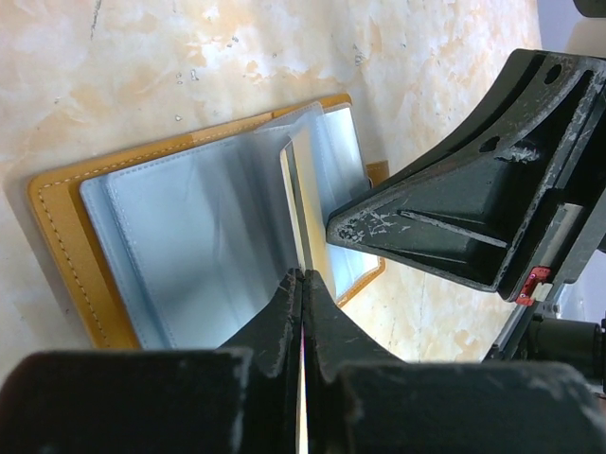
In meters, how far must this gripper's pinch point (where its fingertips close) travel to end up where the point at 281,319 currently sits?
0.053

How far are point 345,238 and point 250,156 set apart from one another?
0.059 m

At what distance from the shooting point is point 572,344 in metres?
0.402

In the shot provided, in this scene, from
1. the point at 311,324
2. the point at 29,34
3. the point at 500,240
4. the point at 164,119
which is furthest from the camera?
the point at 500,240

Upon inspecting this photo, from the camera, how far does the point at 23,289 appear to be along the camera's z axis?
11.4cm

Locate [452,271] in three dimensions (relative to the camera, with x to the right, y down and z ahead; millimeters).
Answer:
(68, 21, 186)

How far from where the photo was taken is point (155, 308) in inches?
5.29

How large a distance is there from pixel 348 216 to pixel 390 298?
0.295 ft

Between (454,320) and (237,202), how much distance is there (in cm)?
23.2

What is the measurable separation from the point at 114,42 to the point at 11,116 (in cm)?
4.1

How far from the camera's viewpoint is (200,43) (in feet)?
0.518

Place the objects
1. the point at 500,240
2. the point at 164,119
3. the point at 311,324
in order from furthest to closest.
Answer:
1. the point at 500,240
2. the point at 164,119
3. the point at 311,324

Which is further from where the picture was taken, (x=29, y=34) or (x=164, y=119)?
(x=164, y=119)

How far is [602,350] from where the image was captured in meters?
0.389

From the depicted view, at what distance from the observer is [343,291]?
0.718 ft

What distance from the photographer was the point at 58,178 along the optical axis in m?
0.120

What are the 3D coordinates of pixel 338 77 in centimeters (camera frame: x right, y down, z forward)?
(1.9, -8.1, 22.0)

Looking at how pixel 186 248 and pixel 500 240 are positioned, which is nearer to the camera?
pixel 186 248

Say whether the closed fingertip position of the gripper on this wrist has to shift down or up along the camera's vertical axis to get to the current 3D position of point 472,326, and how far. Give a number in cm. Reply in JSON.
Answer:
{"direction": "down", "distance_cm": 6.7}

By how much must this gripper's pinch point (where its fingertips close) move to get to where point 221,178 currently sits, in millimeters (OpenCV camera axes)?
(-32, -38, 8)

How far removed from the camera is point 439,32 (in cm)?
31.6

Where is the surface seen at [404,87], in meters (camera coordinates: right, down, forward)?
(0.068, -0.094, 0.274)

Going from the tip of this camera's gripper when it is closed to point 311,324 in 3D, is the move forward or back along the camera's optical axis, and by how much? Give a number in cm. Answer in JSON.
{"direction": "back", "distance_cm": 5.6}

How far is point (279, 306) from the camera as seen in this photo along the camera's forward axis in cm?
10.5

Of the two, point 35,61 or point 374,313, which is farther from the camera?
point 374,313

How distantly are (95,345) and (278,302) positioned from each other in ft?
0.205

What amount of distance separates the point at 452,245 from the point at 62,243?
156 mm
